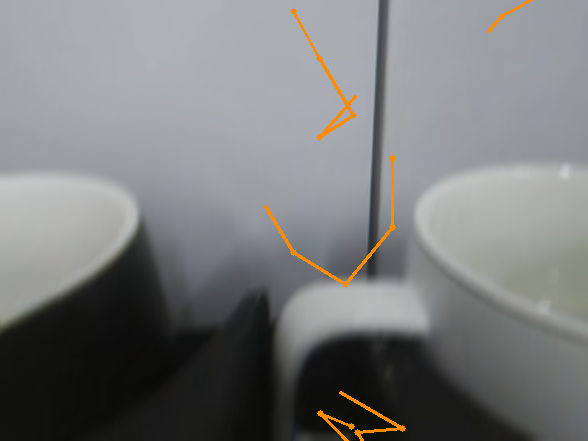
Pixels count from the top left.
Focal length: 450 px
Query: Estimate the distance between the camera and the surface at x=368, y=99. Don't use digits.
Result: Seventeen centimetres.
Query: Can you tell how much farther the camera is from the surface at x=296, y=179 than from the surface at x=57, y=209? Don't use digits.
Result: Five centimetres.
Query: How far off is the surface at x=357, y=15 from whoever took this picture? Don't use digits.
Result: Sixteen centimetres.
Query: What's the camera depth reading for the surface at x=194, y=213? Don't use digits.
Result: Nineteen centimetres.
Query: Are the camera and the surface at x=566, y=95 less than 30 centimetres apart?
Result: Yes.
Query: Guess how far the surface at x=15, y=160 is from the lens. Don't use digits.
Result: Seventeen centimetres.
